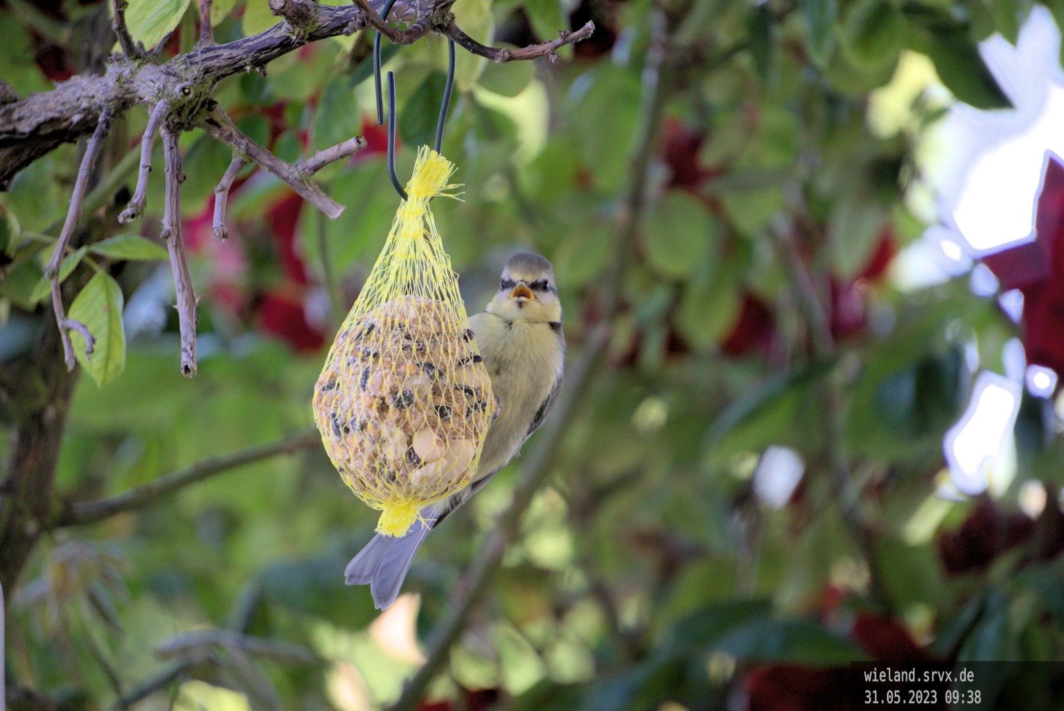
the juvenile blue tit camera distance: 48.0cm
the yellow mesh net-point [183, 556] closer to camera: the yellow mesh net
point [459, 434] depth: 41.7cm
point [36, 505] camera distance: 48.7cm
